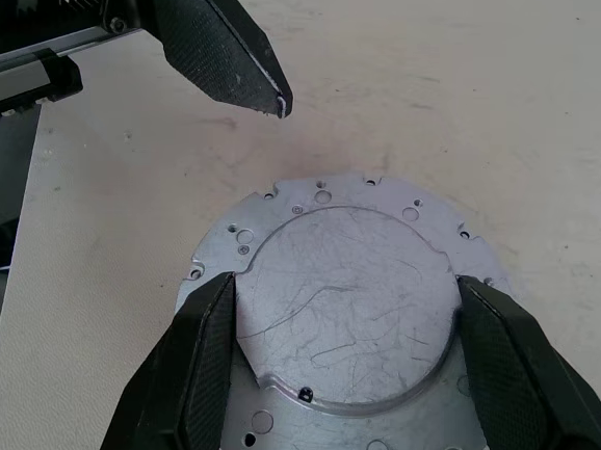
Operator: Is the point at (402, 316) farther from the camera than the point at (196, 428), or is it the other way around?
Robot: point at (402, 316)
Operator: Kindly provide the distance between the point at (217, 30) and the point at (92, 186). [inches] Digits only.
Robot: 4.2
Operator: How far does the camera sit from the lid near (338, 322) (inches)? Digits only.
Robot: 3.7
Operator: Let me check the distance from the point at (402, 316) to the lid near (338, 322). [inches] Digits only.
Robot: 0.6
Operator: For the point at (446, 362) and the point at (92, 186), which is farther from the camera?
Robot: point at (92, 186)
